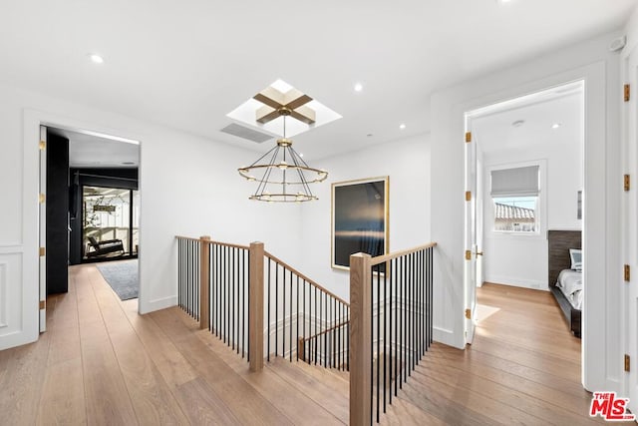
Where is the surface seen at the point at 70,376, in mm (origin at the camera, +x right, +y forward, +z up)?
(-2024, 1948, -1331)

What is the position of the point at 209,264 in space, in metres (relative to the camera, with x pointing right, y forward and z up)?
(-1.35, 2.95, -0.64)

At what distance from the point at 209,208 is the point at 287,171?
2.08m

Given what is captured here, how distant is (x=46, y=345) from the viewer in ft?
7.96

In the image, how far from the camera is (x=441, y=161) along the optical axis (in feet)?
8.18

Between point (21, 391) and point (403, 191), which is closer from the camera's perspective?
point (21, 391)

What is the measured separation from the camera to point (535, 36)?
5.81 feet

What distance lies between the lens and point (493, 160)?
16.6 ft

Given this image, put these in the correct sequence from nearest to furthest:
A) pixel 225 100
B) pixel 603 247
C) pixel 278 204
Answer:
pixel 603 247 → pixel 225 100 → pixel 278 204

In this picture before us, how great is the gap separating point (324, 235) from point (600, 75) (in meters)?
4.24

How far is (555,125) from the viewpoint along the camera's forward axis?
11.8ft

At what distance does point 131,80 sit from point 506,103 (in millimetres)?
3576

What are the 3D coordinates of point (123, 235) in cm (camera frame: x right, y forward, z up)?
(-628, 768, -74)

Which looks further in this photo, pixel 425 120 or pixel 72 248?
pixel 72 248

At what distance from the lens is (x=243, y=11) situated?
1.59 m

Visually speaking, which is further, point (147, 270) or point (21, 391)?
point (147, 270)

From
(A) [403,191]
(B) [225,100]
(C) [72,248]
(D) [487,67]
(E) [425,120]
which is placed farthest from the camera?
(C) [72,248]

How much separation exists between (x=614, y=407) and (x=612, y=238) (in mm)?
1125

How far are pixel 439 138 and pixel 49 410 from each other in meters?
3.84

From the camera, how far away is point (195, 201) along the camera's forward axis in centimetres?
384

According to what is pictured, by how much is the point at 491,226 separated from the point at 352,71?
4.71m

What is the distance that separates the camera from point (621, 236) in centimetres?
165

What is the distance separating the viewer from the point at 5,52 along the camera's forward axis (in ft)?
6.45
